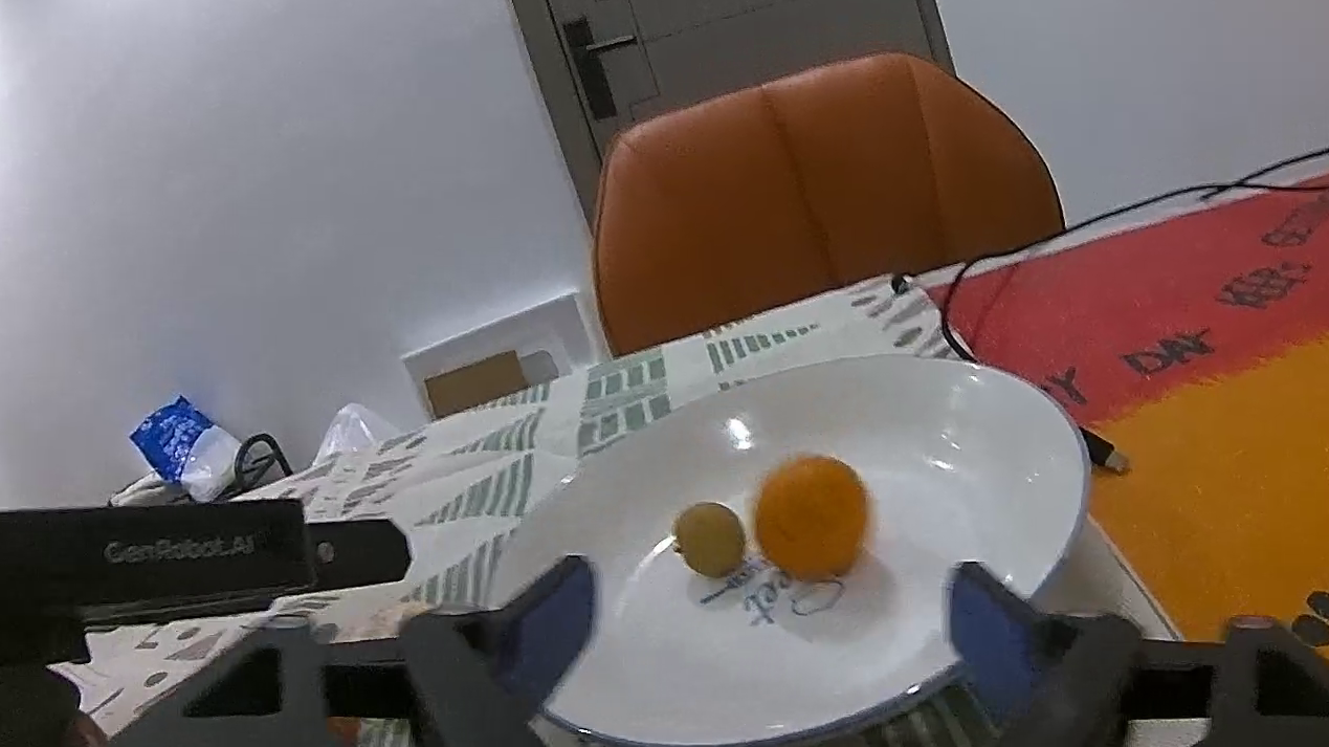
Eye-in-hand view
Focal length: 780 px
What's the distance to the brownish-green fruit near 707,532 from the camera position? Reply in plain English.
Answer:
The estimated depth of the brownish-green fruit near 707,532 from the camera is 11.0 inches.
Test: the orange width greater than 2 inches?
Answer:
no
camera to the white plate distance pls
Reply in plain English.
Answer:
In this image, the depth of the white plate is roughly 11.1 inches.
